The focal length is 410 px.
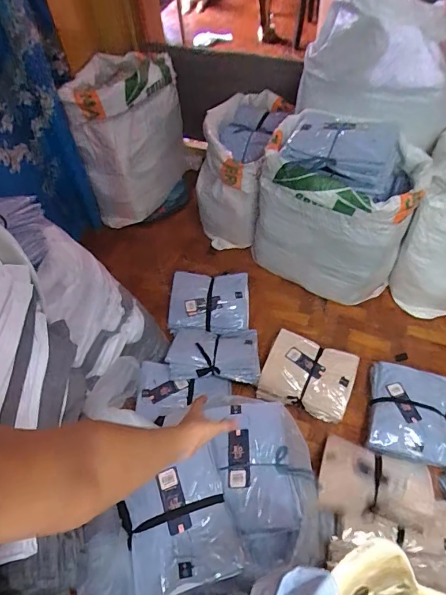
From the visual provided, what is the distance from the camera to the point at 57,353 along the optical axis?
0.722 meters

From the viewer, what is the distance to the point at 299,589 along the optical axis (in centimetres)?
35.7

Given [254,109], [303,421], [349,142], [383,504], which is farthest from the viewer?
[254,109]

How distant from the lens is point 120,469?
14.88 inches

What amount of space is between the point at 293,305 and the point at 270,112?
0.707m

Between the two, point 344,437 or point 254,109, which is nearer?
point 344,437

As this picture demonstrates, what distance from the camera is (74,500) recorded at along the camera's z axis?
0.295 meters

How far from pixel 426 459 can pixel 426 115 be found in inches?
35.27

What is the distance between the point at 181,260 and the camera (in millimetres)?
1583

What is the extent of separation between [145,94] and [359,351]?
1.159 m

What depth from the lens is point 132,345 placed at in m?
1.264

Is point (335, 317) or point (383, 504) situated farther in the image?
point (335, 317)

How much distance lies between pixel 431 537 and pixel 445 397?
37.5 cm

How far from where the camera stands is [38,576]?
503mm

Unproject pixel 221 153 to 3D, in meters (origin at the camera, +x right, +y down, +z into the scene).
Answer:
(-0.004, -0.441, 1.252)

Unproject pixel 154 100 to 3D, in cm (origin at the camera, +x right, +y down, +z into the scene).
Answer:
(-25.3, -73.3, 152.3)

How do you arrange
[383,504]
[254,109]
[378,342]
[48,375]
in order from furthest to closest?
1. [254,109]
2. [378,342]
3. [383,504]
4. [48,375]

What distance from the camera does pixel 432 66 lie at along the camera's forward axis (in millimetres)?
1007

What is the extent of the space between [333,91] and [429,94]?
239mm

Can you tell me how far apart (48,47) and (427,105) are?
1.179m

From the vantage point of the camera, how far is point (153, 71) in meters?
1.412

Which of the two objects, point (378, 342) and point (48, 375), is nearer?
point (48, 375)

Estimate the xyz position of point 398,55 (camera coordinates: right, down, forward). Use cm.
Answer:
(42.8, -59.1, 100.1)
